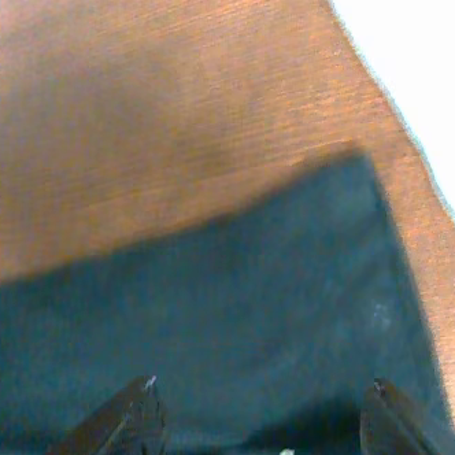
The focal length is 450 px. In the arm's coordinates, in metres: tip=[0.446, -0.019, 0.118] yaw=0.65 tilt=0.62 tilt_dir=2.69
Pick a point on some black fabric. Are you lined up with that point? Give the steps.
Black fabric: pixel (256, 307)
Where the gripper would land if lowered straight down: (343, 339)
Error right in the image ~ -0.044 m
Error up in the image ~ 0.015 m
Image right, in the arm's axes = (cos(yaw), sin(yaw)) = (cos(0.65), sin(0.65)) = (0.796, 0.605)
Image up, in the arm's axes = (-sin(yaw), cos(yaw)) = (-0.605, 0.796)
Move = error right * image right + error up * image up = -0.044 * (0.796, 0.605) + 0.015 * (-0.605, 0.796) = (-0.044, -0.015) m
Goal = tip + move = (0.446, -0.019) + (-0.044, -0.015) = (0.402, -0.034) m
Distance to move = sqrt((-0.044)**2 + (-0.015)**2) = 0.046 m
Lined up (within 0.02 m)? 0.046 >= 0.02, so no
